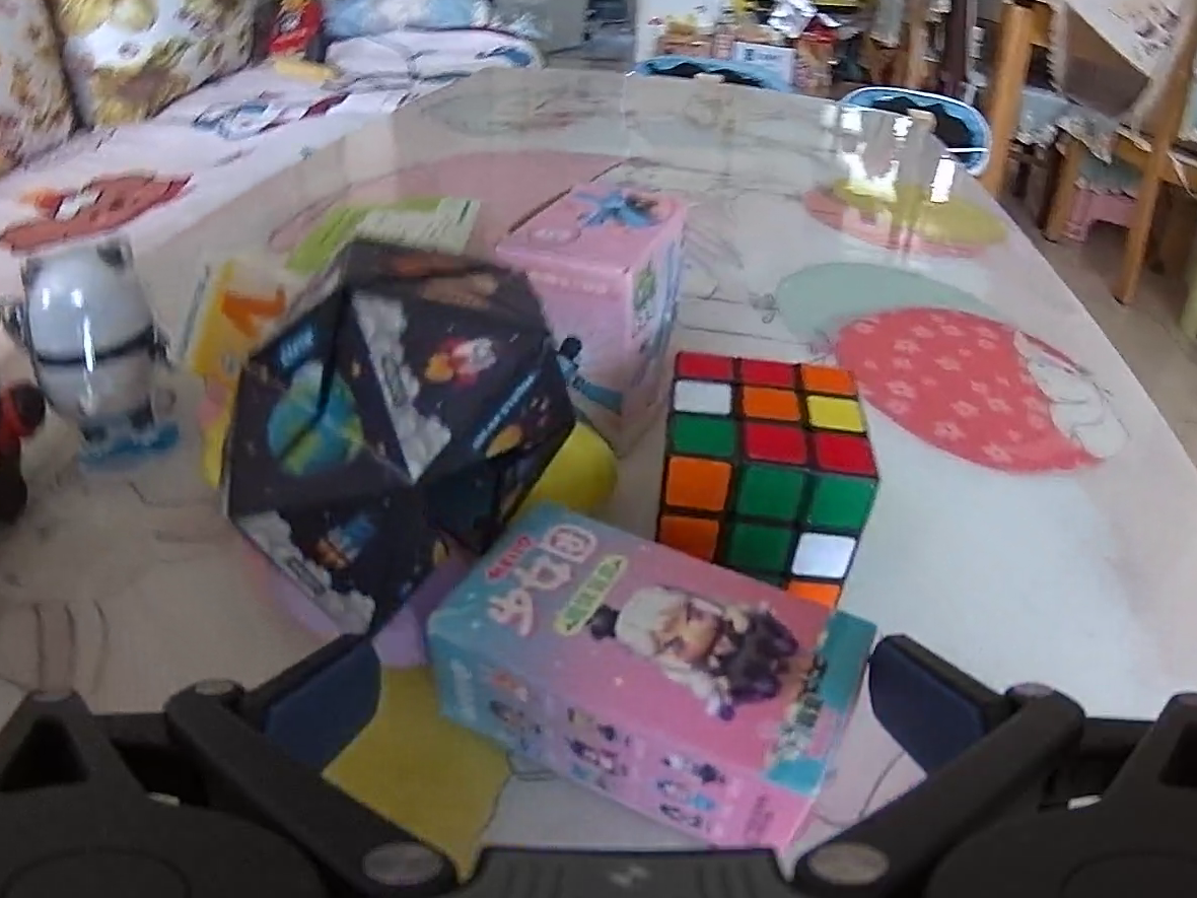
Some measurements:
quick one: does the colour cube at column 765, row 465 move right or left to get to the dark folded-paper polyhedron? Answer: left
Pick the dark folded-paper polyhedron as your reference: is the pink carton at column 643, row 678 to the left or to the right in the frame? Answer: right
With the pink carton at column 643, row 678 as the reference, is the dark folded-paper polyhedron down or up on screen? Answer: up
Judging by the image, which way, down or up, should the colour cube at column 765, row 465 go to reach the pink carton at column 643, row 678? Answer: down
Check this for me: is the pink carton at column 643, row 678 wider than 2.5cm? Answer: yes
